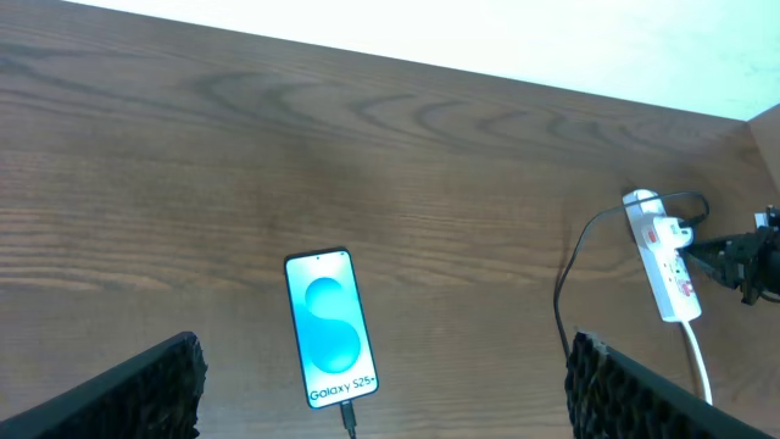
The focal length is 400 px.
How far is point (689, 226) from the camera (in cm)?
58.8
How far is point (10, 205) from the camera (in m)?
0.384
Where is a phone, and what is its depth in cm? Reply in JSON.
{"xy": [332, 333], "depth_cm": 42.3}
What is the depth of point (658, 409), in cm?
6.9
